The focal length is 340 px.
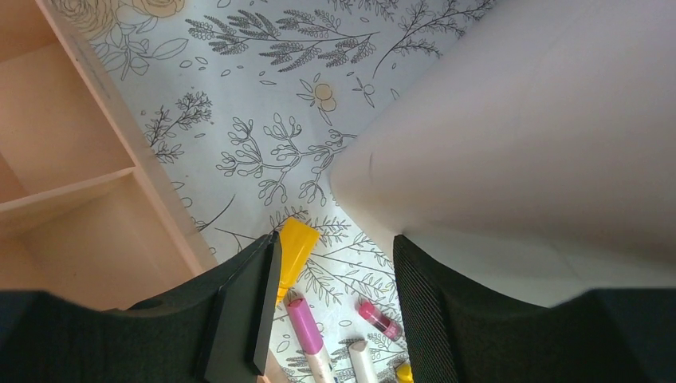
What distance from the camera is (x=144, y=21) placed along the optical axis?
184 mm

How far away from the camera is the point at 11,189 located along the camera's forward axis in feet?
0.532

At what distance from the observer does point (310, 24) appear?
0.675 feet

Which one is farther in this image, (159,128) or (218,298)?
(159,128)

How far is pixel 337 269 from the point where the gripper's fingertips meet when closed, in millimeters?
66

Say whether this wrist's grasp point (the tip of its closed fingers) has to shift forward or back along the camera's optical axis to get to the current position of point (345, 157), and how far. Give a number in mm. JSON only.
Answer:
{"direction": "forward", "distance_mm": 41}

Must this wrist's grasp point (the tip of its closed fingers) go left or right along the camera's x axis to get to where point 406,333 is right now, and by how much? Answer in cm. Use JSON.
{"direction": "right", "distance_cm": 2.5}

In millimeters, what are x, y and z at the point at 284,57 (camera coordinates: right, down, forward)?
(-32, -82, 202)

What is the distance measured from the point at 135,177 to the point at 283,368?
0.135m

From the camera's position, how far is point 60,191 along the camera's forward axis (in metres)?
0.125

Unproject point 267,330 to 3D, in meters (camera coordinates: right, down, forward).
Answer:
(-0.026, 0.048, 0.122)

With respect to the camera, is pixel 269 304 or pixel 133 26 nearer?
pixel 269 304

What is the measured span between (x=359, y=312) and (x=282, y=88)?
14.2 centimetres

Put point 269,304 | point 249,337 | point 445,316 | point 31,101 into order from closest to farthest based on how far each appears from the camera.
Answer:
point 445,316
point 249,337
point 269,304
point 31,101

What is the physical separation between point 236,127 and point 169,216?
0.068 metres

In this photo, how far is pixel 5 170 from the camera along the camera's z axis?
0.538 feet

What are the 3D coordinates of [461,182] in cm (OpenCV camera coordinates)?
(3.4, -0.4, 9.5)

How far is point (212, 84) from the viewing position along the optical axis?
0.632 ft

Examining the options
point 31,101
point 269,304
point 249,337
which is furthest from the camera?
point 31,101

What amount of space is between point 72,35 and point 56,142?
0.053 meters

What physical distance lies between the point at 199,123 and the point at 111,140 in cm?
4.4

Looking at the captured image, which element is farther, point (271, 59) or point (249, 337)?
point (271, 59)

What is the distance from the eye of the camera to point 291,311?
0.196 metres

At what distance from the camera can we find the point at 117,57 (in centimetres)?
18.1

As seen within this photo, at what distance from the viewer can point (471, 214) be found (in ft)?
0.320

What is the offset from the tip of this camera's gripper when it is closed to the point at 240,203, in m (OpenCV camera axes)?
(-0.055, -0.014, 0.047)

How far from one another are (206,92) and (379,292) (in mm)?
157
